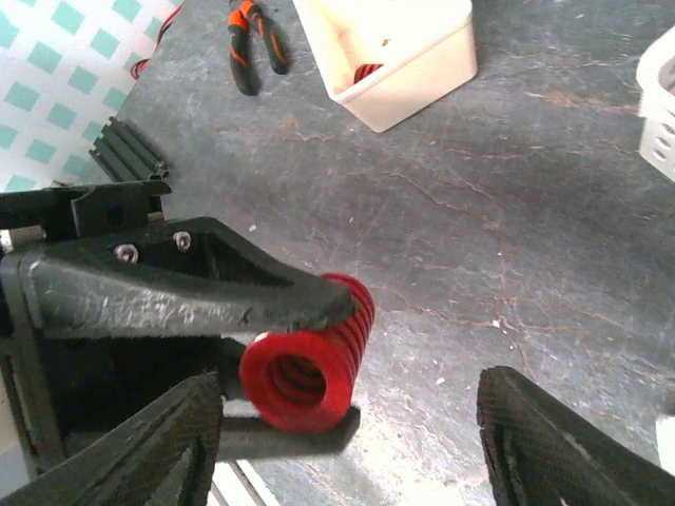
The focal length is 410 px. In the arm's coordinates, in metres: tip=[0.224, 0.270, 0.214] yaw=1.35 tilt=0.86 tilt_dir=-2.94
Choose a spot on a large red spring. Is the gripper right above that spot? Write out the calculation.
Large red spring: at (299, 374)
Going straight down, the gripper lands at: (343, 392)
Error right in the picture: about -0.015 m
Error up in the picture: about 0.004 m
Picture right, in the arm's axes = (cos(yaw), sin(yaw)) = (cos(1.35), sin(1.35)) = (0.219, 0.976)
Picture up, in the arm's axes = (-sin(yaw), cos(yaw)) = (-0.976, 0.219)
Move = error right * picture right + error up * picture up = -0.015 * (0.219, 0.976) + 0.004 * (-0.976, 0.219) = (-0.007, -0.014) m
New position = tip + move = (0.224, 0.270) + (-0.007, -0.014) = (0.217, 0.256) m
Distance to move = sqrt((-0.007)^2 + (-0.014)^2) = 0.016 m
Lined up (within 0.02 m)? 0.016 < 0.02, so yes
